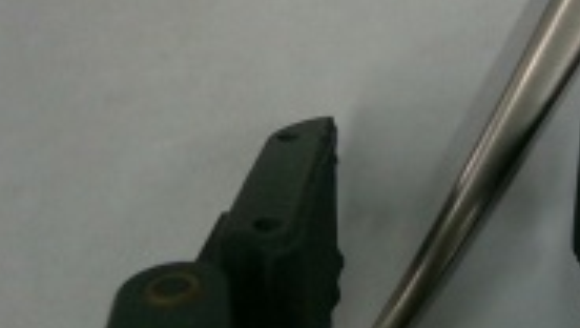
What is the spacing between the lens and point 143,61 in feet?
0.39

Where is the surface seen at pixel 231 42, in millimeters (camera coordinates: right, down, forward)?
(-9, -20, 117)

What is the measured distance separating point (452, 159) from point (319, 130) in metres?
0.02

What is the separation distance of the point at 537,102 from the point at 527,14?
0.049 feet

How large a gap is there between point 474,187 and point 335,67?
0.03 meters

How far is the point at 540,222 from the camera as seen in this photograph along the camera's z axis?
112mm

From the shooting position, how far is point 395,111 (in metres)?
0.11

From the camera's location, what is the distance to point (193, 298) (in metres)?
0.07

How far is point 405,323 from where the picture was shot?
11.7 centimetres

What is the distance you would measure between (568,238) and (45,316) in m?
0.09

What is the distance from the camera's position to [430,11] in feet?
0.36

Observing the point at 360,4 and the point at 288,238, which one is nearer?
the point at 288,238

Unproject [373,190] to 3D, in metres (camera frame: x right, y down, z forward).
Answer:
(0.014, 0.004, 0.116)

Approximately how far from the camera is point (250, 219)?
0.247 feet

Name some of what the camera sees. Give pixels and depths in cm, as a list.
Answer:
- fork (556,45): 10.8 cm

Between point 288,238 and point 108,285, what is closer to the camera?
point 288,238

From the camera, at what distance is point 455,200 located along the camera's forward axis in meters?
0.11

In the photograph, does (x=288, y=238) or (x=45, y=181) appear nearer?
(x=288, y=238)
